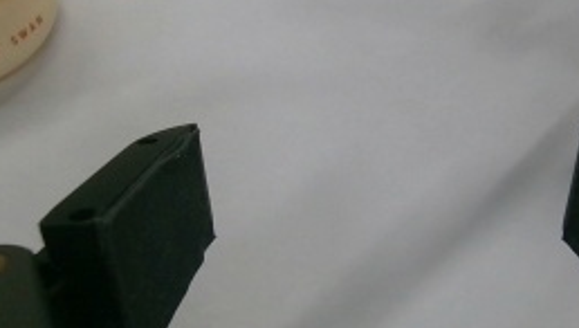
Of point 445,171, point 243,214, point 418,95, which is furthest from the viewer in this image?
point 418,95

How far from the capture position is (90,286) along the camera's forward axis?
0.08 metres

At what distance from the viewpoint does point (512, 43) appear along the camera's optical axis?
277mm

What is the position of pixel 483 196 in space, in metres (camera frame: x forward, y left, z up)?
(0.218, -0.091, -0.015)

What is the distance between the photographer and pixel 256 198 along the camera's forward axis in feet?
0.68

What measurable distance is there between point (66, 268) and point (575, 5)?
1.113ft

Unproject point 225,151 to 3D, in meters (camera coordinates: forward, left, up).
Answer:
(0.218, 0.027, 0.005)

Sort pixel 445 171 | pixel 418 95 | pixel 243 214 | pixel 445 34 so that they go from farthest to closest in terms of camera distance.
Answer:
pixel 445 34, pixel 418 95, pixel 445 171, pixel 243 214

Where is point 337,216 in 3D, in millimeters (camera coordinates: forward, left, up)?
(206, -21, -22)

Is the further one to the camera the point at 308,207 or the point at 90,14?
the point at 90,14

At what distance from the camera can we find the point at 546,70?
0.27m

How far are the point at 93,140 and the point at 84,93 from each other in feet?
0.08

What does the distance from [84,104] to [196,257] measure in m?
0.15

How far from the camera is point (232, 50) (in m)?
0.25

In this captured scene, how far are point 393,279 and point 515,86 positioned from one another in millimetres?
139

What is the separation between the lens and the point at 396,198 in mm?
213

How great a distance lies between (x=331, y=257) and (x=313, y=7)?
145 mm

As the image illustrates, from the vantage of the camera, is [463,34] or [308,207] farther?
[463,34]

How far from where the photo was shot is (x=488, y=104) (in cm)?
24.9

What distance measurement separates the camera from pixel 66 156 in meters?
0.21

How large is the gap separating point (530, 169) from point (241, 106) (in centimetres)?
14.4

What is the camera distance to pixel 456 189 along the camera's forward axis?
8.60 inches
